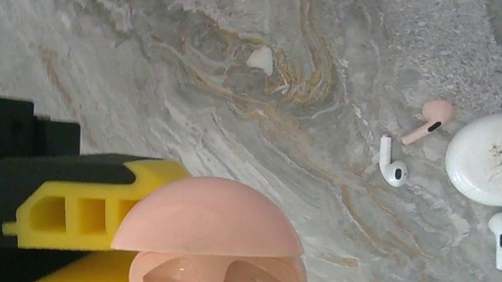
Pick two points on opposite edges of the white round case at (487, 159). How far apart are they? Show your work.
Physical span ~ 4.8 cm
Endpoints: (487, 116), (487, 204)
Span in the image = 204 - 116 = 88 px
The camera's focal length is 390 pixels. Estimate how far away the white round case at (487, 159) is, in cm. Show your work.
Depth = focal length * physical span / span in the image = 390 * 4.8 / 88 = 21.3 cm
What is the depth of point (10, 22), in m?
0.388
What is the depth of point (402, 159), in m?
0.237
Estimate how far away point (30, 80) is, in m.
0.376
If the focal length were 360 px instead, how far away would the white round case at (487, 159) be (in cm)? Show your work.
Depth = focal length * physical span / span in the image = 360 * 4.8 / 88 = 19.6 cm
